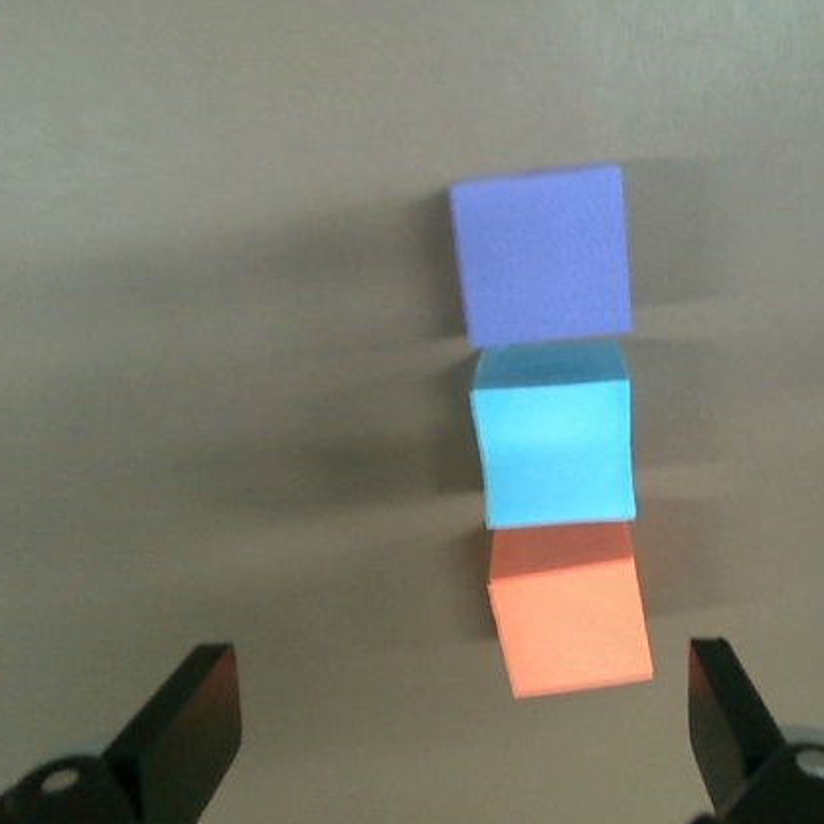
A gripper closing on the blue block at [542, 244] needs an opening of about 2.4 inches.
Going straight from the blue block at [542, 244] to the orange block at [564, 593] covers 5.8 inches.
